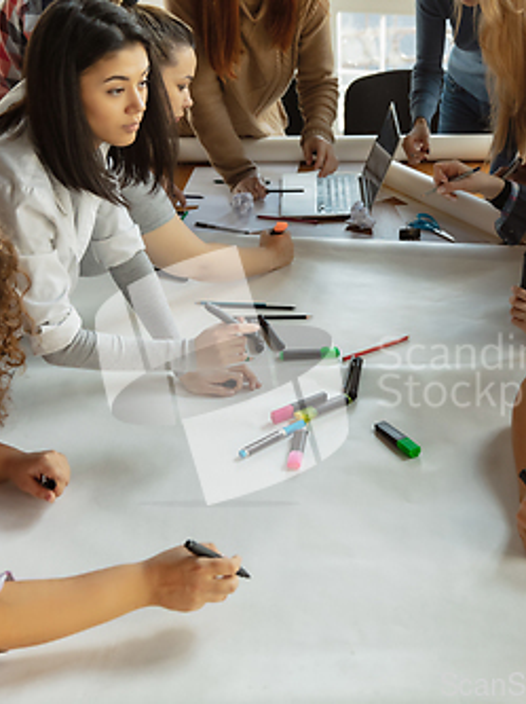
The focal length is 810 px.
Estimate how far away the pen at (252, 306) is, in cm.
150.3
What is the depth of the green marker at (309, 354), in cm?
134.7
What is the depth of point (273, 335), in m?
1.395
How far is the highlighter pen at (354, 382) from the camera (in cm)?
127.7
